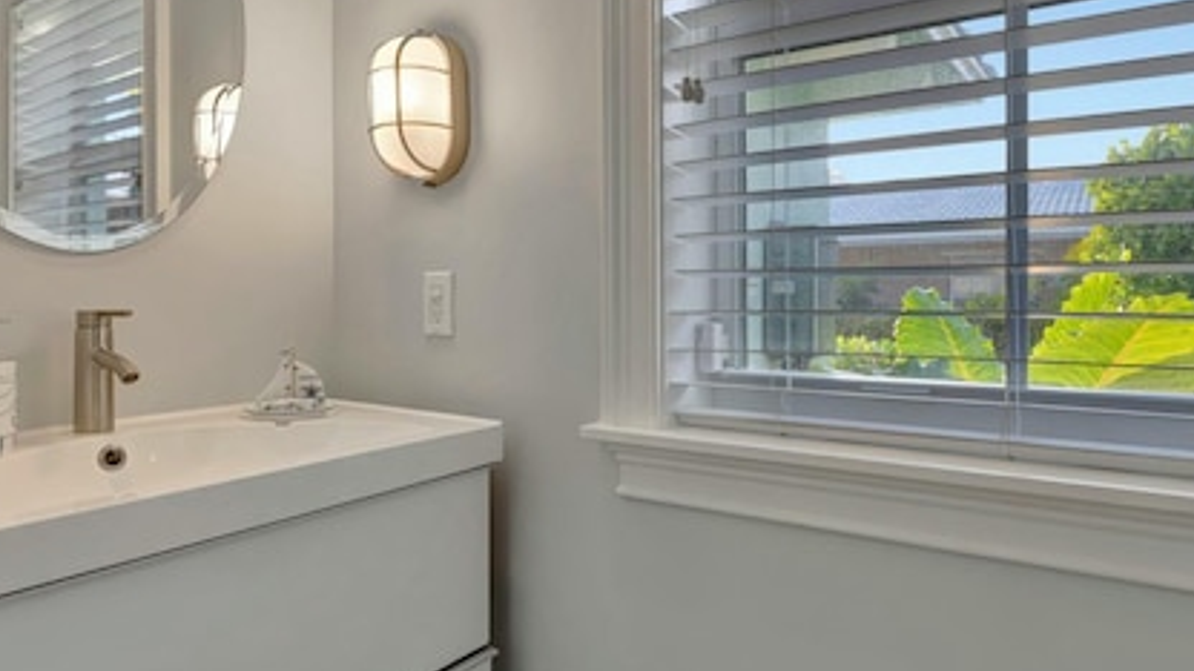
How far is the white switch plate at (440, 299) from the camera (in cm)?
145.0
